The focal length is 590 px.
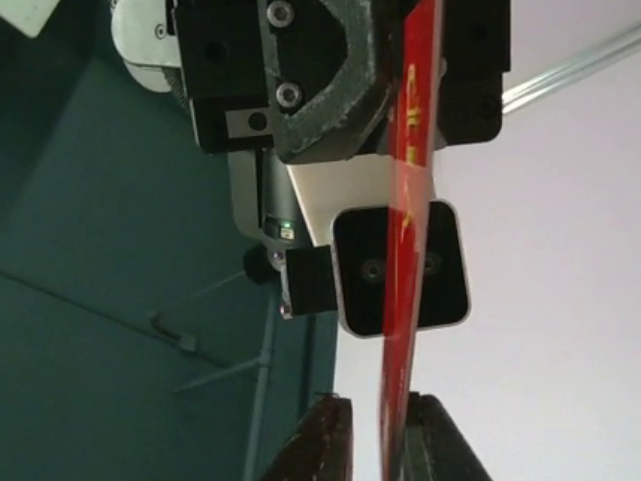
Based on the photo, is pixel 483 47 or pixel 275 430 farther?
pixel 275 430

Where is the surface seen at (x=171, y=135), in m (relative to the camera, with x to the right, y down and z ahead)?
(-0.558, -0.398, 2.250)

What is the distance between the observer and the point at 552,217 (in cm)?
78.9

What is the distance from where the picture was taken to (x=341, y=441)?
8.2 centimetres

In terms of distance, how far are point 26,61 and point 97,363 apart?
1.014 metres

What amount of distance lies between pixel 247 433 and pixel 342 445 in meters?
2.162

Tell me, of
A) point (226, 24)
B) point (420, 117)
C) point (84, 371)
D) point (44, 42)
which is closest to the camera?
point (420, 117)

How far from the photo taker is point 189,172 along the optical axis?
226.2 cm

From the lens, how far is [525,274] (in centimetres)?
77.5

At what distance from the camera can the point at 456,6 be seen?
0.179 m

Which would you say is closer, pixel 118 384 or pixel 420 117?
pixel 420 117

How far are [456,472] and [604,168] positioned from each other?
80.1 cm

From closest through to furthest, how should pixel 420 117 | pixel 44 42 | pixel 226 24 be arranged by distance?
1. pixel 420 117
2. pixel 226 24
3. pixel 44 42

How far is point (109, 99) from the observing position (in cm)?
213.6

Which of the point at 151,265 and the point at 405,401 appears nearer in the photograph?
the point at 405,401

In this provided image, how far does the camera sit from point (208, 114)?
186 mm

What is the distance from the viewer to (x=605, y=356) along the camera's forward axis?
0.646m

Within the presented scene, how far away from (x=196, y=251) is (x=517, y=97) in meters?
1.515

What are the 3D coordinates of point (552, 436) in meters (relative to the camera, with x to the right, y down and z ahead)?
(0.263, 0.223, 0.648)

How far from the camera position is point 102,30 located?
2.182 m

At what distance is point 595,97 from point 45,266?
165.5 cm

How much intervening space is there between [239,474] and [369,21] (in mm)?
2161

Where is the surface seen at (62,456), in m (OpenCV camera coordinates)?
(-0.740, 0.621, 1.771)
